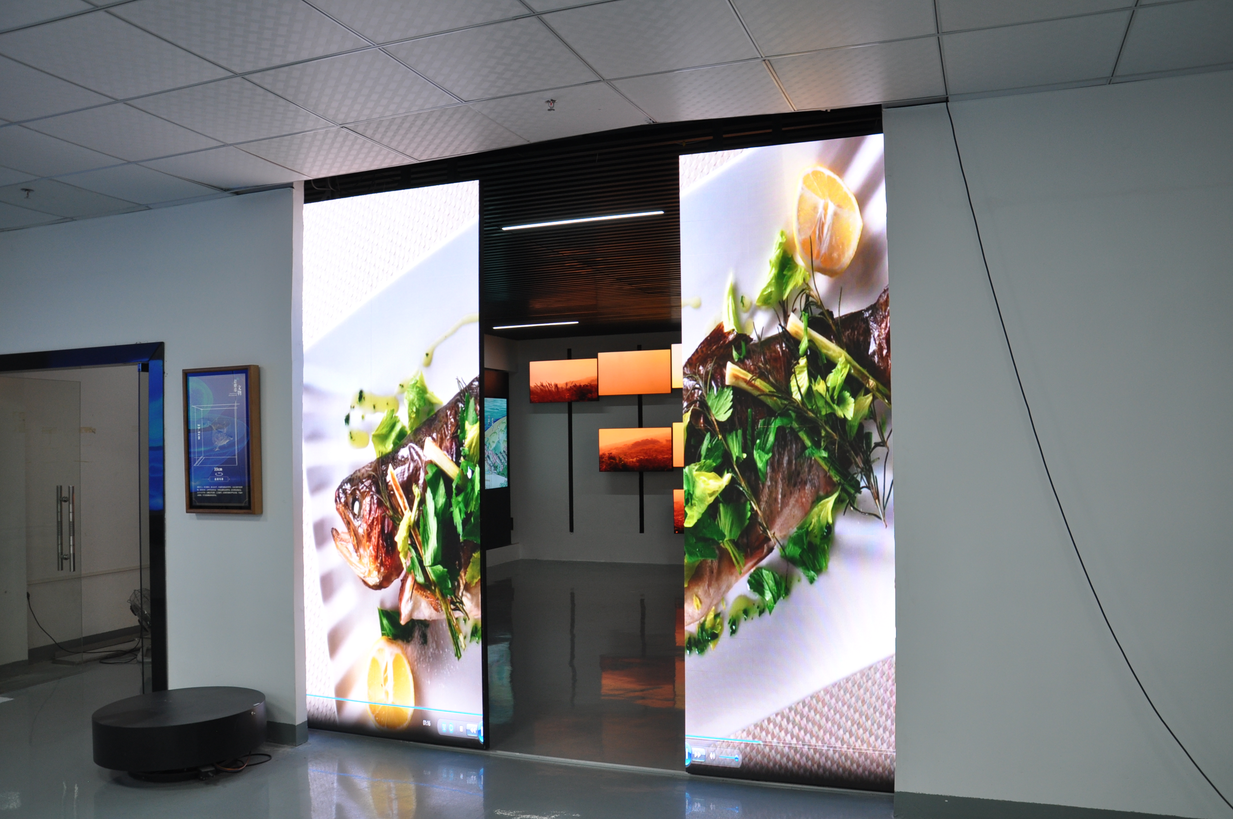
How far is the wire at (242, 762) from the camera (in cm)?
447.6
